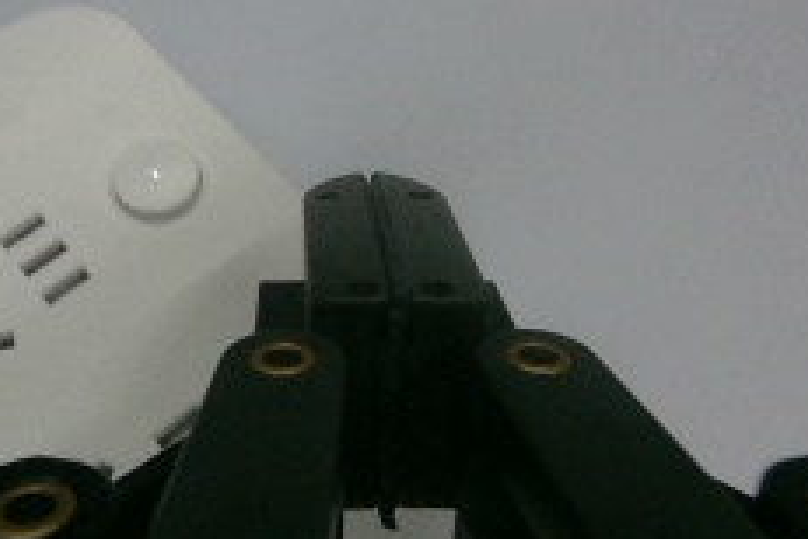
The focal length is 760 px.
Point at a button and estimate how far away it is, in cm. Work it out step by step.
Pixel: (159, 169)
Opposite edges: (113, 180), (201, 180)
Size in pixels = 201 − 113 = 88 px
Actual size ≈ 1.5 cm
Distance = focal length × actual size / size in pixels = 760 × 1.5 / 88 = 13.0 cm
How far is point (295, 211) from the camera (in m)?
0.127
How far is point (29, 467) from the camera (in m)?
0.066
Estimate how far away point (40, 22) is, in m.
0.142
